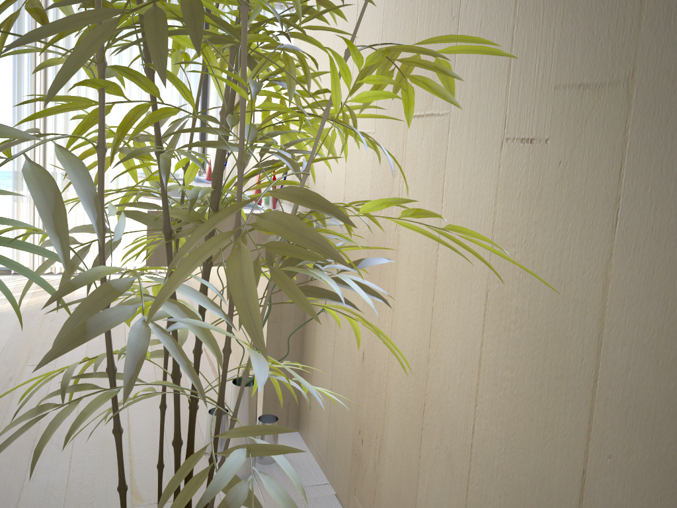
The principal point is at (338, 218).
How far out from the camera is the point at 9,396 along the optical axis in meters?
2.19

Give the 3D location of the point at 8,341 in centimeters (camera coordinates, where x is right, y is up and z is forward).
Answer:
(-156, -58, 276)

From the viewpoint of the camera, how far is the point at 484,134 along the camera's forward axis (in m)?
1.06

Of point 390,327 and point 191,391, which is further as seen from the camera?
point 390,327

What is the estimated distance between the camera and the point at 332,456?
175 cm

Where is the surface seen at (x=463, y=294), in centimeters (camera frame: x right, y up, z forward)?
(24, -14, 112)

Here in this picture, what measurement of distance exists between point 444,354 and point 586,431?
38cm

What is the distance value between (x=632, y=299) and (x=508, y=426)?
35 cm

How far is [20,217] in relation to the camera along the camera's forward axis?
3.89 m

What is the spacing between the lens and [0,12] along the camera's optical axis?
77 cm

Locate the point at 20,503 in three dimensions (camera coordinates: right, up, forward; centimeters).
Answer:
(-85, -76, 157)

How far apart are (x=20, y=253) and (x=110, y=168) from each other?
81 centimetres

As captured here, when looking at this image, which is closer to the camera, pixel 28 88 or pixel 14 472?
pixel 14 472

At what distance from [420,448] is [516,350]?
0.42 metres

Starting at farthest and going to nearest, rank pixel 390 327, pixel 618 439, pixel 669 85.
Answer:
pixel 390 327
pixel 618 439
pixel 669 85

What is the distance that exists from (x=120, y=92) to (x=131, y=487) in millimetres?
1413

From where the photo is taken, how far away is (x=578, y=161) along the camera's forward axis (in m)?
0.85

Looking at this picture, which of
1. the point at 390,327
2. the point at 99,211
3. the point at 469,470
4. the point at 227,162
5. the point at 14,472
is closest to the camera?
the point at 99,211

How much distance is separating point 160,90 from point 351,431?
316cm

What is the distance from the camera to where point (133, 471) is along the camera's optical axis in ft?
5.77

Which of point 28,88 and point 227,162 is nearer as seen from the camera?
point 227,162

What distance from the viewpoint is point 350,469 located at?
63.6 inches

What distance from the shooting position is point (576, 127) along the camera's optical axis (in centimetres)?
85
